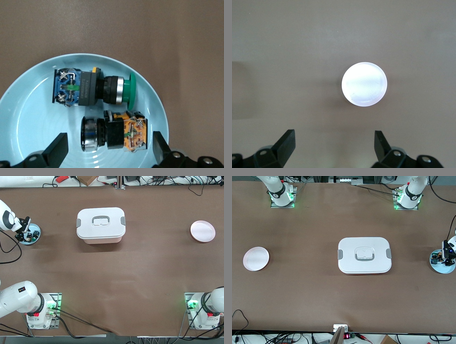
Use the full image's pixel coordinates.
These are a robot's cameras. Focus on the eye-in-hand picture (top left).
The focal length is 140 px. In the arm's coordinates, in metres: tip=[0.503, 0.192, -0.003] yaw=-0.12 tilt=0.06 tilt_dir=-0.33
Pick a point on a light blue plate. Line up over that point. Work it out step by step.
Light blue plate: pixel (22, 116)
Spot straight below the gripper: (110, 134)
Error right in the image ≈ -0.099 m
Error up in the image ≈ 0.023 m
Image right, in the arm's axes = (cos(yaw), sin(yaw)) = (cos(-0.12), sin(-0.12)) = (0.993, -0.120)
Image up, in the arm's axes = (-sin(yaw), cos(yaw)) = (0.120, 0.993)
Move = error right × image right + error up × image up = -0.099 × (0.993, -0.120) + 0.023 × (0.120, 0.993) = (-0.096, 0.035) m
Target = tip + move = (0.503, 0.192) + (-0.096, 0.035) = (0.407, 0.227) m
Length of the move = √((-0.096)² + 0.035²) = 0.102 m
Already lined up (within 0.02 m)? 0.102 ≥ 0.02, so no
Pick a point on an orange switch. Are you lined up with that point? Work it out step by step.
Orange switch: pixel (117, 135)
Spot straight below the gripper: (110, 134)
Error right in the image ≈ 0.007 m
Error up in the image ≈ 0.010 m
Image right, in the arm's axes = (cos(yaw), sin(yaw)) = (cos(-0.12), sin(-0.12)) = (0.993, -0.120)
Image up, in the arm's axes = (-sin(yaw), cos(yaw)) = (0.120, 0.993)
Move = error right × image right + error up × image up = 0.007 × (0.993, -0.120) + 0.010 × (0.120, 0.993) = (0.008, 0.009) m
Target = tip + move = (0.503, 0.192) + (0.008, 0.009) = (0.511, 0.201) m
Length of the move = √(0.008² + 0.009²) = 0.012 m
Lined up (within 0.02 m)? 0.012 < 0.02, so yes
